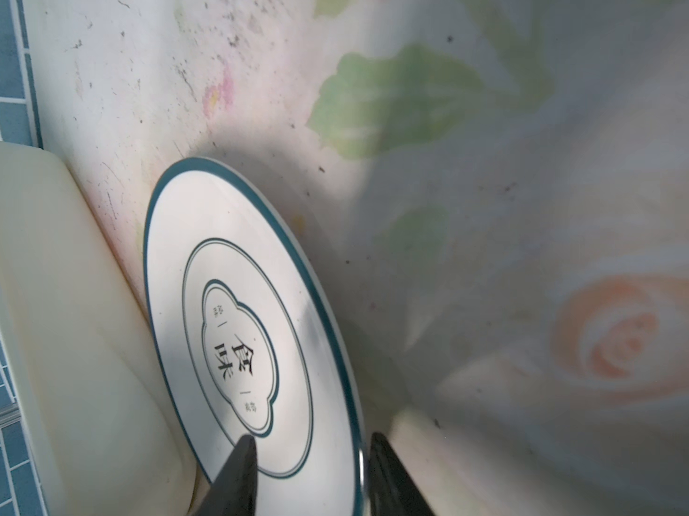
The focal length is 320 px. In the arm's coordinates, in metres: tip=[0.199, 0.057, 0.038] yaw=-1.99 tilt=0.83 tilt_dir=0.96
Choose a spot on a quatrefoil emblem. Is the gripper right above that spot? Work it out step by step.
Quatrefoil emblem: at (238, 316)
Spot straight below the gripper: (333, 425)
Gap right in the picture ≈ -0.063 m
Gap up in the picture ≈ 0.011 m
Picture right, in the arm's axes = (cos(yaw), sin(yaw)) = (cos(-1.99), sin(-1.99)) = (-0.407, -0.913)
Picture up, in the arm's axes = (-sin(yaw), cos(yaw)) = (0.913, -0.407)
Move = gap right * picture right + gap up * picture up = -0.063 * (-0.407, -0.913) + 0.011 * (0.913, -0.407) = (0.036, 0.053) m
Target = tip + move = (0.199, 0.057) + (0.036, 0.053) = (0.235, 0.110) m
Distance to move = sqrt(0.036^2 + 0.053^2) = 0.064 m
Lined up (within 0.02 m)? 0.064 >= 0.02, so no
